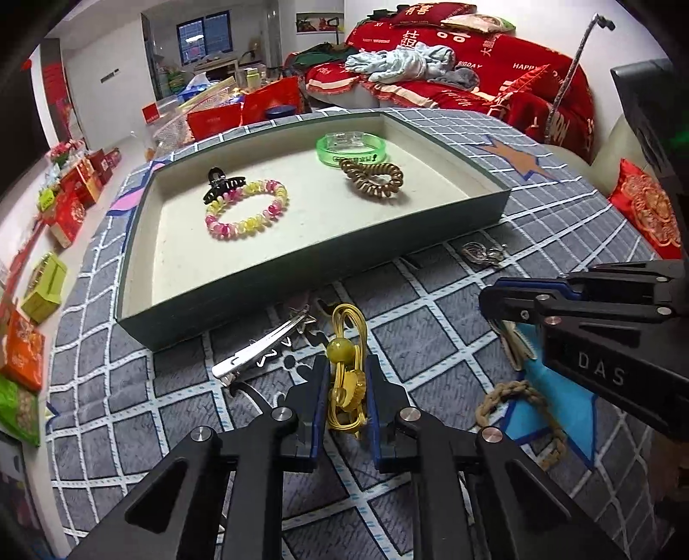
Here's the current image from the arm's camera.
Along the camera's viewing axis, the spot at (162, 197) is 223 mm out.
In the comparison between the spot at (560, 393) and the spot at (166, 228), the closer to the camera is the spot at (560, 393).
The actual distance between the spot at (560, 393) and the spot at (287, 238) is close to 209 mm.
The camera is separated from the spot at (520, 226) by 201 mm.
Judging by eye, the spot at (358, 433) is 107 mm from the camera.
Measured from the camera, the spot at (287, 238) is 181 mm away.
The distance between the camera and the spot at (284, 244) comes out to 177 mm.
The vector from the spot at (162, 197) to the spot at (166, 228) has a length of 61 mm.
